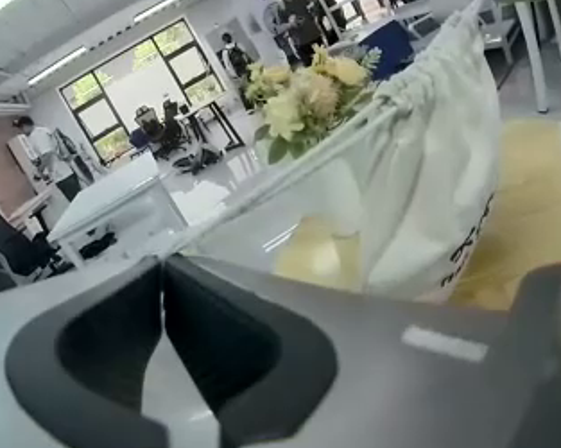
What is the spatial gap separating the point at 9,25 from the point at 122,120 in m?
2.42

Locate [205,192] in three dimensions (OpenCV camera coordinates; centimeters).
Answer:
(-81.2, -32.5, 297.1)

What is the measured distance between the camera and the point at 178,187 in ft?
11.20

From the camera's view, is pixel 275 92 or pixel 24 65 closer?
pixel 275 92

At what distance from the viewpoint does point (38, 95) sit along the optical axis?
115.33 inches

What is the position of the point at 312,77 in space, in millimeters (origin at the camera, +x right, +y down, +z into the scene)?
(54, -183, 336)

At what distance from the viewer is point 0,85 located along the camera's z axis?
2207 mm

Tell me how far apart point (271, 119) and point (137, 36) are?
4739 mm

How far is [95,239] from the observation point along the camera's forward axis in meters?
1.26

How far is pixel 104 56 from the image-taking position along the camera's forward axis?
3.22 meters

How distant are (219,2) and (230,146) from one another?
2.84m

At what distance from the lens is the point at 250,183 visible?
271.5 centimetres

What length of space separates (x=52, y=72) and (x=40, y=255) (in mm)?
3412

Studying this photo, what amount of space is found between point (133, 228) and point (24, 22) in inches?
127.92

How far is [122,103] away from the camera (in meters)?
3.65

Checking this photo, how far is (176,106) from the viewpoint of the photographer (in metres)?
4.10

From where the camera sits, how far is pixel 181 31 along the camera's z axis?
3.67 m

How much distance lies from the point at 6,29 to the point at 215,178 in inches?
130.71

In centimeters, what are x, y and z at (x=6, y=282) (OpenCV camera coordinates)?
(-263.1, 89.4, 196.1)
